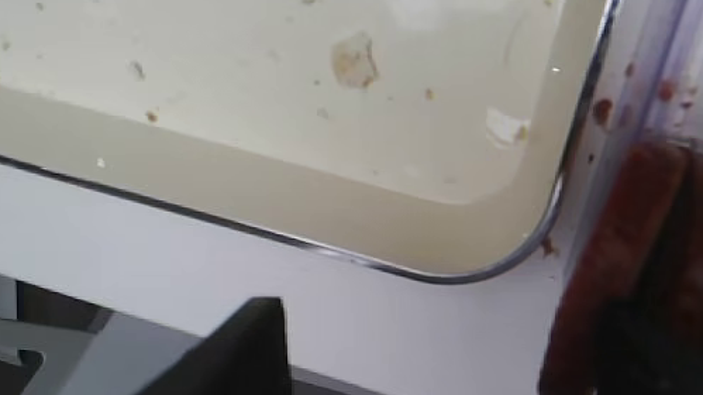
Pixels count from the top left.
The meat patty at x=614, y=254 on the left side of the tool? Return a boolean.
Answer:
False
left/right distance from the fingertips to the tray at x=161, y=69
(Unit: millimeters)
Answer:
77 mm to the left.
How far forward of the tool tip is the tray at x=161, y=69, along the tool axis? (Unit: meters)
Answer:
About 0.087 m.
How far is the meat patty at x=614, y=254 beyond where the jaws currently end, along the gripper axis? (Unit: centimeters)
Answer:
About 0.8 cm.
